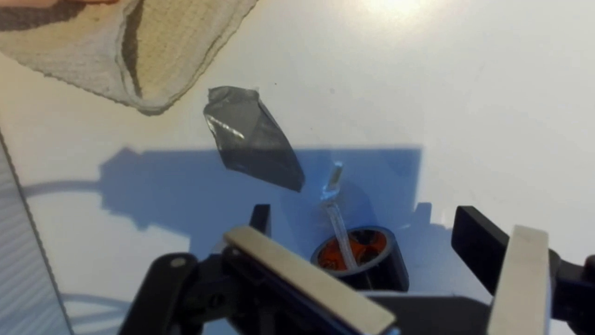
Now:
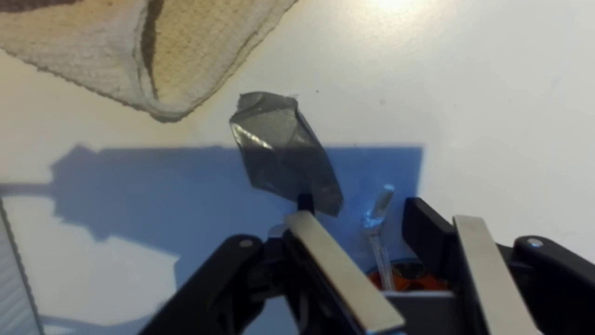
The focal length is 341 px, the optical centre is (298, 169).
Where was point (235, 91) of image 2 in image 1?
[206, 86]
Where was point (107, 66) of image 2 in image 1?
[97, 71]
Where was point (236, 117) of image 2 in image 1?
[208, 109]
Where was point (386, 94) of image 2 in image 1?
[334, 84]
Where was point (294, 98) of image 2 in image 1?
[255, 91]
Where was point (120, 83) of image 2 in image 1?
[108, 83]
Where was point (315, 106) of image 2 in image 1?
[274, 97]
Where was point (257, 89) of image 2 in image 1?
[223, 84]
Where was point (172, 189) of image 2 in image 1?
[159, 172]
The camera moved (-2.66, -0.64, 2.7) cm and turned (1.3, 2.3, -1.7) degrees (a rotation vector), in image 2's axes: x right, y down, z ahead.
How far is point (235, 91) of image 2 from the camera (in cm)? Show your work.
Same point in image 1: (206, 86)
Lens distortion: small
With the camera's turn undone = (206, 86) rotated by (-1.3, -2.3, 1.7) degrees = (194, 90)
Shift in x = 194 − 235 = -41 px
Pixels from centre = 194 − 298 = -104 px
Depth = (focal length × move right − pixels from centre × move ahead) / shift = (341 × (-2.66) − (-104) × 2.7) / (-41) = (-907.06 − (-280.8)) / (-41) = -626.26 / (-41) = 15.3 cm
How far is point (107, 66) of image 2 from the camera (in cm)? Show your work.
Same point in image 1: (97, 71)
Lens distortion: small
With the camera's turn undone = (97, 71) rotated by (-1.3, -2.3, 1.7) degrees = (82, 71)
Shift in x = 82 − 107 = -25 px
Pixels from centre = 82 − 298 = -216 px
Depth = (focal length × move right − pixels from centre × move ahead) / shift = (341 × (-2.66) − (-216) × 2.7) / (-25) = (-907.06 − (-583.2)) / (-25) = -323.86 / (-25) = 13.0 cm
